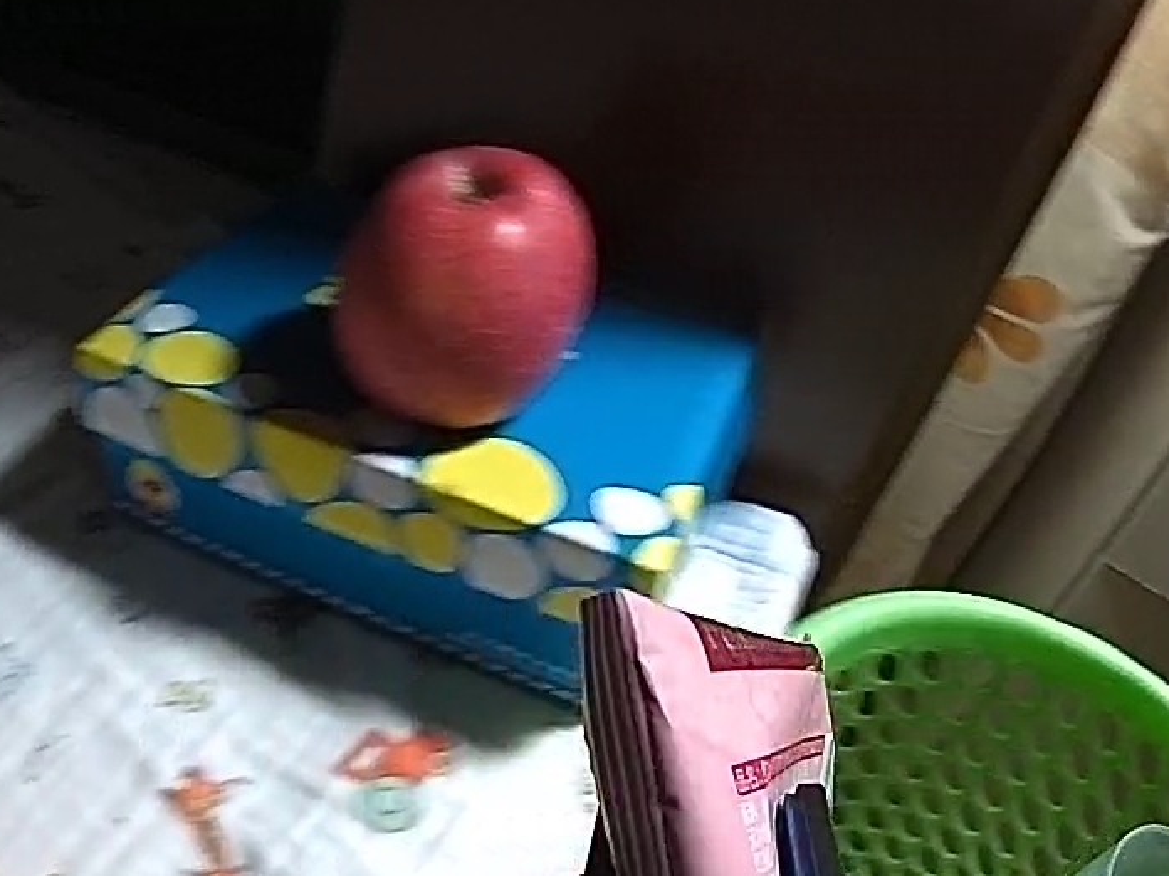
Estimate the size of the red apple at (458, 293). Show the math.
Actual size ≈ 9.3 cm
Endpoints: (385, 409), (543, 161)
Apparent size = √((543 - 385)² + (409 - 161)²) = 294 px
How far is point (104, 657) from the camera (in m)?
0.324
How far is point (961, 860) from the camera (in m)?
0.478
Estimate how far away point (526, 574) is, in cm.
32.0
